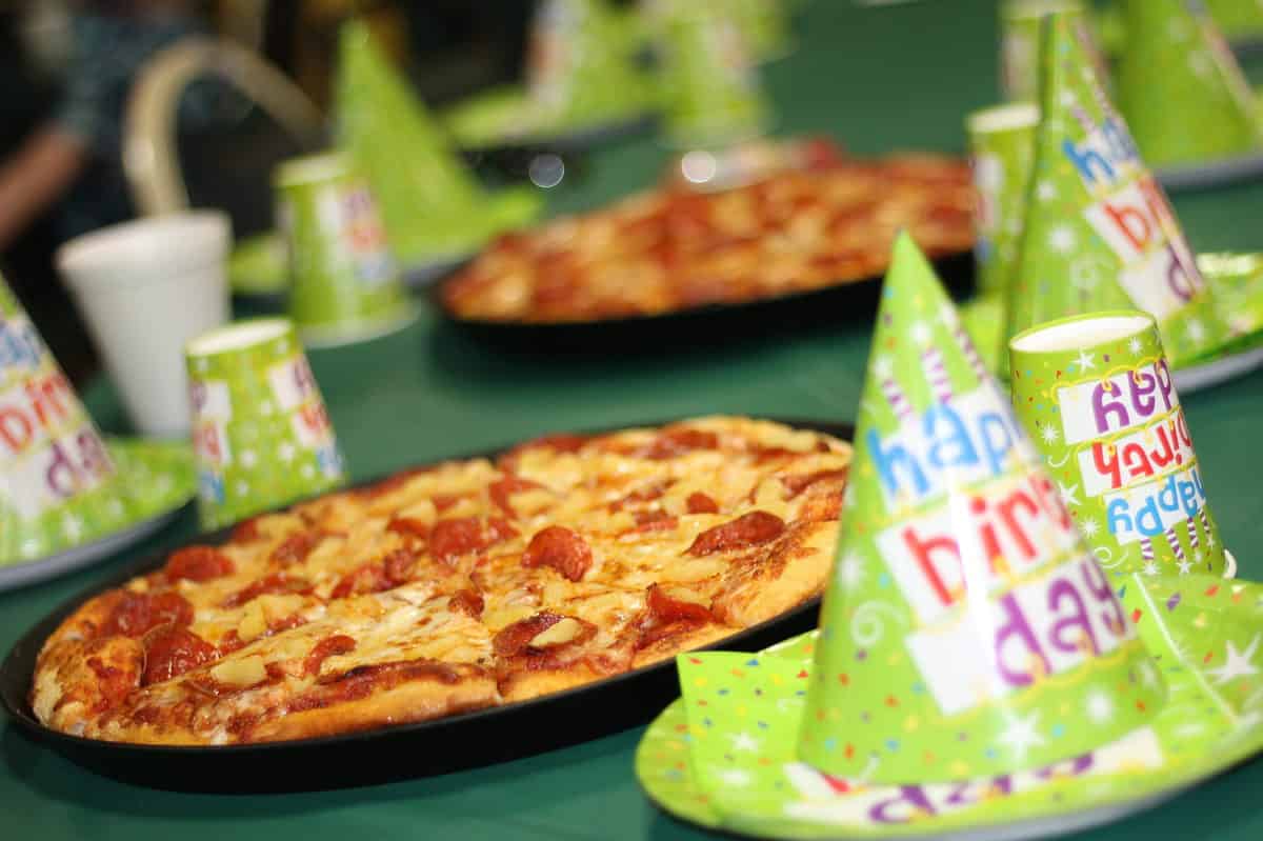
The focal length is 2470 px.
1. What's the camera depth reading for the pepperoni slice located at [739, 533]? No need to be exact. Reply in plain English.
91 centimeters or so.
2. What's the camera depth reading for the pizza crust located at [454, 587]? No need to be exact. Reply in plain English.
93 centimeters or so.
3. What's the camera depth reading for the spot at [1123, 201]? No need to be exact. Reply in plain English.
98 centimeters or so.
